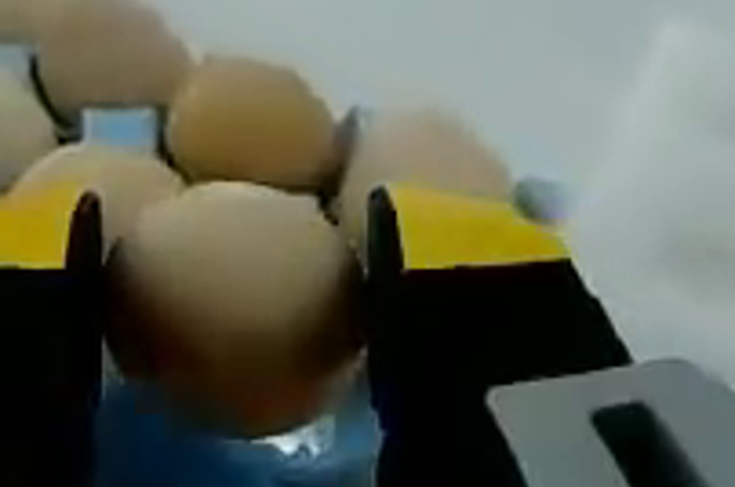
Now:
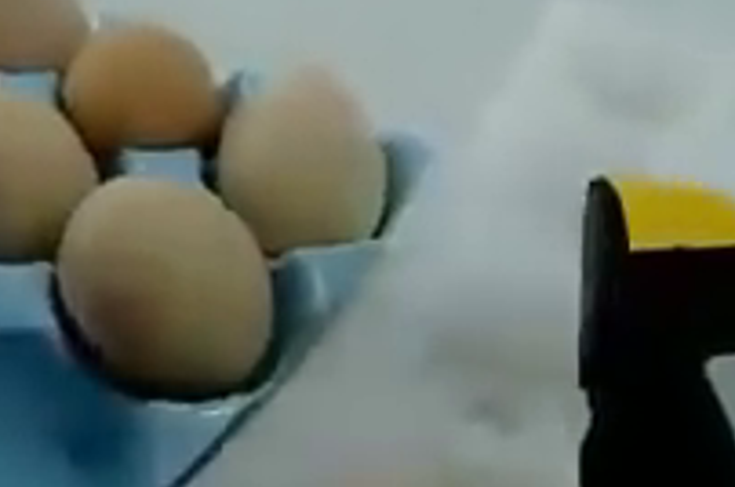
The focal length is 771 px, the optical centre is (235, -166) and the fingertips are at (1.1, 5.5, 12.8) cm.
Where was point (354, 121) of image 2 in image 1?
[485, 168]
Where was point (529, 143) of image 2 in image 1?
[652, 180]
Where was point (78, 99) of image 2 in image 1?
[182, 144]
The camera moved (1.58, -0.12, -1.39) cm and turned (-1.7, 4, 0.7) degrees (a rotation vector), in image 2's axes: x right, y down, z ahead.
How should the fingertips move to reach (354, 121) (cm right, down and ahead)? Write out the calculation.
Match in image 1: (485, 168)
Lens distortion: too large to triangulate
Depth ≈ 17.0 cm
Right of the camera ≈ 2.8 cm
Down from the camera ≈ 6.7 cm
Offset = (right, down, depth) − fingertips = (2.8, 6.7, 17.0) − (1.1, 5.5, 12.8) = (1.7, 1.2, 4.2) cm
Is that point where the fingertips would close? no
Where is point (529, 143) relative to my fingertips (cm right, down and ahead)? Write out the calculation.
Match in image 1: (652, 180)
Lens distortion: too large to triangulate
Depth ≈ 17.6 cm
Right of the camera ≈ 7.5 cm
Down from the camera ≈ 7.9 cm
Offset = (right, down, depth) − fingertips = (7.5, 7.9, 17.6) − (1.1, 5.5, 12.8) = (6.4, 2.4, 4.8) cm
Is that point where the fingertips would close? no
